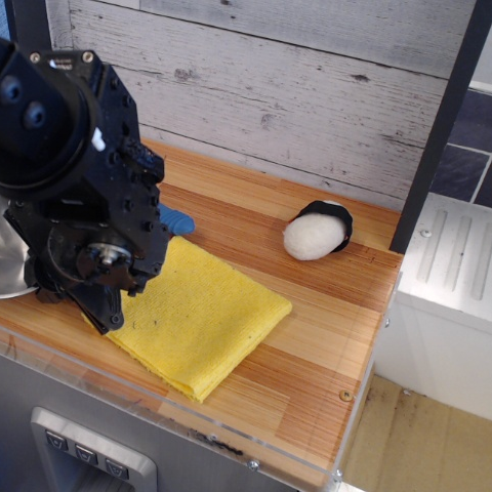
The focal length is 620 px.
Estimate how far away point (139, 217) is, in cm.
25.9
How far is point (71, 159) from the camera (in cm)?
19.9
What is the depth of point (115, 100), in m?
0.230
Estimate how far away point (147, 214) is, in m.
0.266
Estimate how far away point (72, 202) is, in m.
0.240
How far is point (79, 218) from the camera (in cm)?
24.3
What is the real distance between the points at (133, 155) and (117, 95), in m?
0.027
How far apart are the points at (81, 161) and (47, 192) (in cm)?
1.5
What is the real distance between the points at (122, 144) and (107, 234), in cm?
3.6
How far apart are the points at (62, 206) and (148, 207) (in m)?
0.039
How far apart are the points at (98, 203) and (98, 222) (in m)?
0.008
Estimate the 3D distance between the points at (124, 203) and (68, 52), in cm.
5.9
